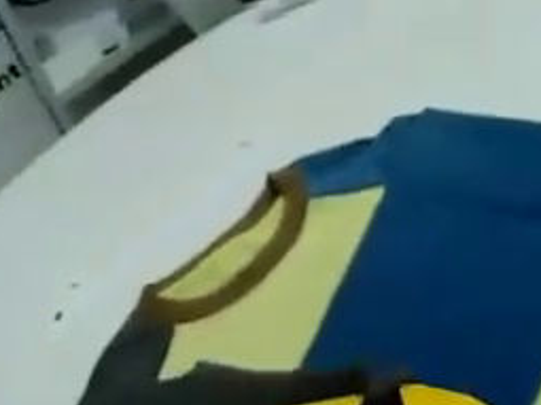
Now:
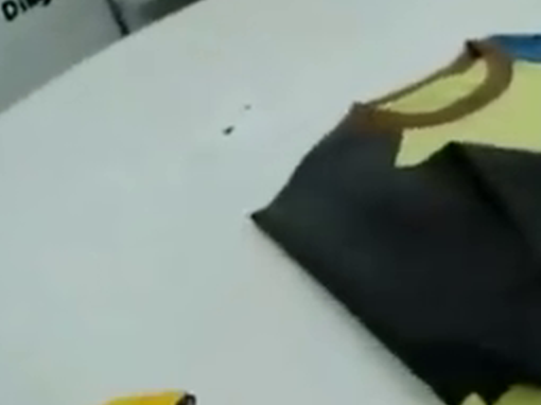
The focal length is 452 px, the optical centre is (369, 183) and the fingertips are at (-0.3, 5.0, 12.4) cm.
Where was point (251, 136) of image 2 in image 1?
[72, 323]
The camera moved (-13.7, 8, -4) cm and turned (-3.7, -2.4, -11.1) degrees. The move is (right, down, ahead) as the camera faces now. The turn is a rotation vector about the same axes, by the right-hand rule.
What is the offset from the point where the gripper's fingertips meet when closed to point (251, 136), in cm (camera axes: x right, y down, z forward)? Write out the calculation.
Match in image 1: (72, 323)
Lens distortion: too large to triangulate
Estimated depth ≈ 32.9 cm
Right of the camera ≈ -8.9 cm
Down from the camera ≈ -3.5 cm
Offset = (right, down, depth) − fingertips = (-8.9, -3.5, 32.9) − (-0.3, 5.0, 12.4) = (-8.6, -8.5, 20.5) cm
Between the fingers? no
